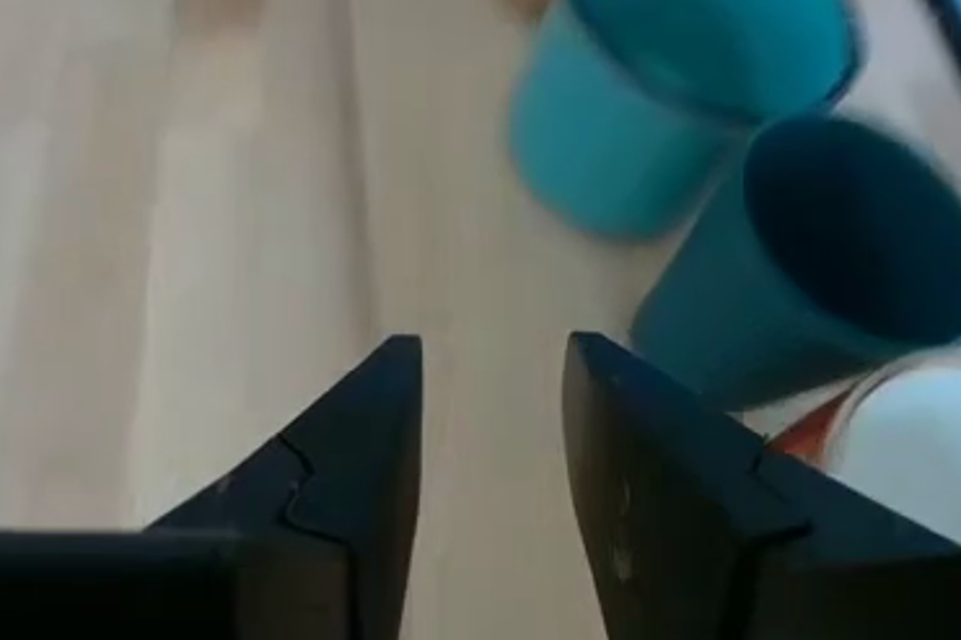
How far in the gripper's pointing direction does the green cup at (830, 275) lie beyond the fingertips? about 0.164 metres
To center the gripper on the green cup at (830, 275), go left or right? right
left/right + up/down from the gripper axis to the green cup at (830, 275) right by 0.128 metres, down by 0.058 metres
